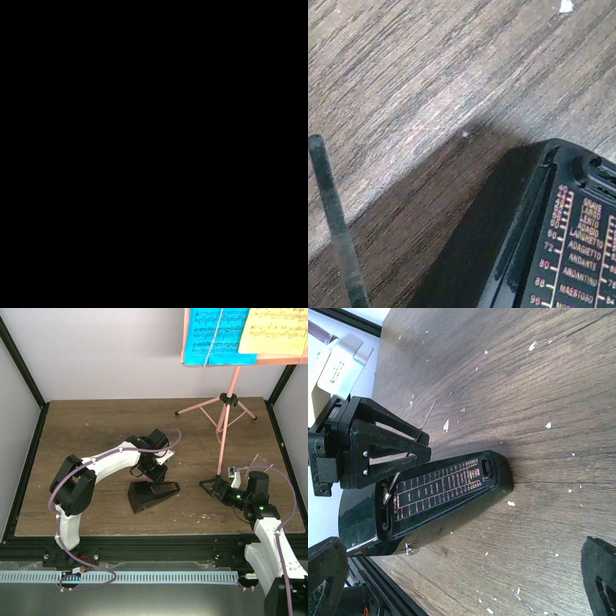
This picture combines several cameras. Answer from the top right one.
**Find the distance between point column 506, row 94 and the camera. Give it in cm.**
15.2 cm

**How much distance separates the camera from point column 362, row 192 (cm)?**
13.9 cm

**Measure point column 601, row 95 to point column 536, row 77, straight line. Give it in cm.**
2.8 cm

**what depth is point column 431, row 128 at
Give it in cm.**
14.4 cm

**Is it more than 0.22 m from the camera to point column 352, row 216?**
No

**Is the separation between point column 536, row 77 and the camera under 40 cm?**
Yes

